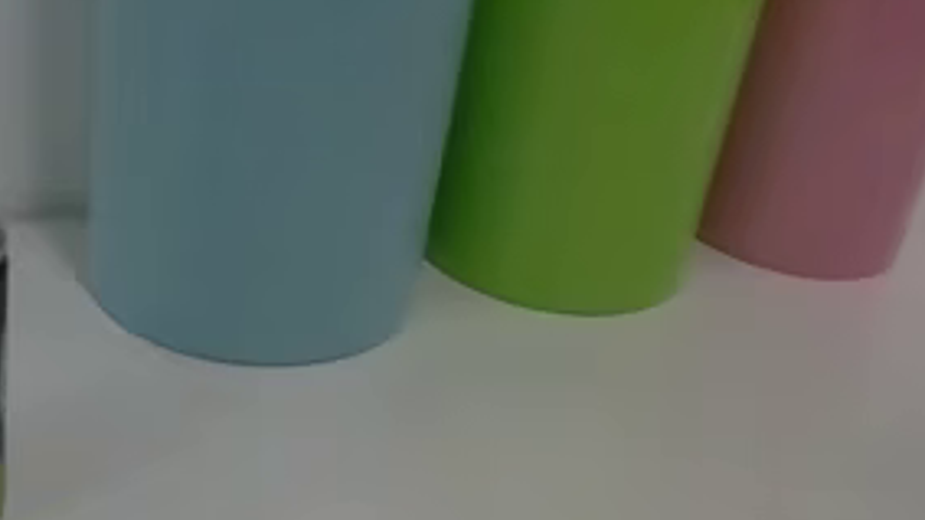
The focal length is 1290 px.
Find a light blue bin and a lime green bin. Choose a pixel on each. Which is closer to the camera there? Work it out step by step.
Light blue bin: pixel (282, 21), depth ≈ 47.7 cm
Lime green bin: pixel (619, 1), depth ≈ 56.7 cm
Comparison: 47.7 < 56.7
Closer: light blue bin
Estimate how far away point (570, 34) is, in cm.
57.6
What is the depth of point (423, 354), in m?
0.58
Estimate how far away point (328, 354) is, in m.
0.56
